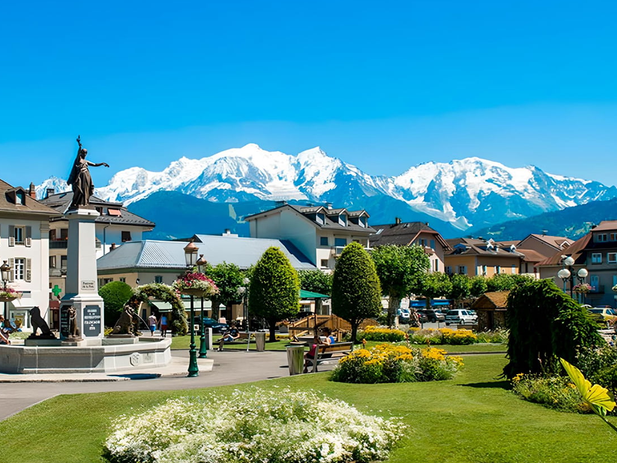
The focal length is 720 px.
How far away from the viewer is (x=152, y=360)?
1014 inches

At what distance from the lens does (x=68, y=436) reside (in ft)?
40.9

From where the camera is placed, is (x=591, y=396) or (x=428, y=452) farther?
(x=428, y=452)

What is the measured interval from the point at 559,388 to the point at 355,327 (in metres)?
26.9

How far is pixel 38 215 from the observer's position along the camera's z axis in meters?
57.8

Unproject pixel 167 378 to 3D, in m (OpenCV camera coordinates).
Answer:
(-4.65, 4.89, 23.39)

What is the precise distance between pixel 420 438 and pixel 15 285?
50.8 metres

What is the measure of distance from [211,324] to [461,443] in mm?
44394

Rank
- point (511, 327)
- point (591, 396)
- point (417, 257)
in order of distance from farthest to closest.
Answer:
point (417, 257) > point (511, 327) > point (591, 396)

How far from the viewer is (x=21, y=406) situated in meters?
16.6

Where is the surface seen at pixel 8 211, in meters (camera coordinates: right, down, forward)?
(-24.09, -1.64, 55.91)

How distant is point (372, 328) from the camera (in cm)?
4328

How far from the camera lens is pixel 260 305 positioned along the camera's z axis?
4522cm

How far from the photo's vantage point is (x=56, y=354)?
23589 mm

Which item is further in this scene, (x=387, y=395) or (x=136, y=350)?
(x=136, y=350)

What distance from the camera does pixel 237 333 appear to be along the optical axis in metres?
46.5

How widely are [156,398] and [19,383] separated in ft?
24.3

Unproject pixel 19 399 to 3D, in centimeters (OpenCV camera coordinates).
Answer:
(-749, 436, 1794)

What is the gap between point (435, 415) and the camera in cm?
1379

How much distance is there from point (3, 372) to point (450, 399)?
16134 millimetres

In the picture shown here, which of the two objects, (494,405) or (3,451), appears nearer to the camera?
(3,451)

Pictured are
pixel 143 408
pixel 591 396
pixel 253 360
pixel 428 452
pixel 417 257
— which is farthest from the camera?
pixel 417 257

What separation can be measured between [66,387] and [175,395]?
16.9ft
